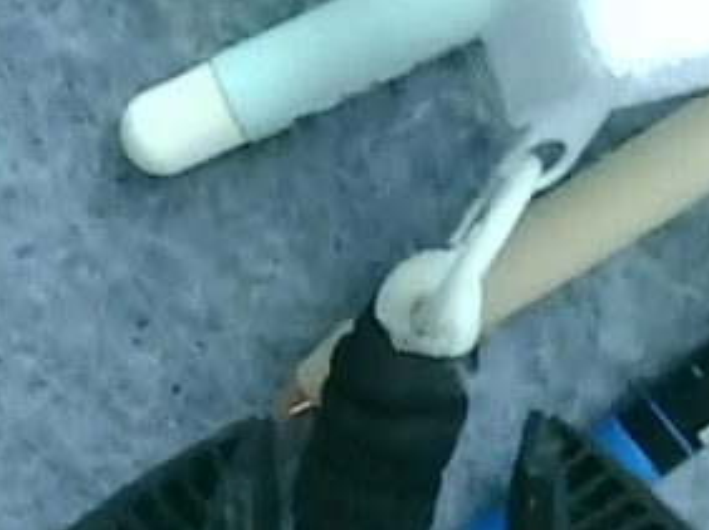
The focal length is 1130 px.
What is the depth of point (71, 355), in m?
0.15
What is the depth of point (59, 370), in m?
0.15
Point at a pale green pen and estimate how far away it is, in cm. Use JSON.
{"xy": [318, 76], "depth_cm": 13.8}
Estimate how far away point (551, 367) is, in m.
0.15
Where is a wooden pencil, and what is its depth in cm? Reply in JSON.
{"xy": [682, 174], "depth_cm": 13.8}
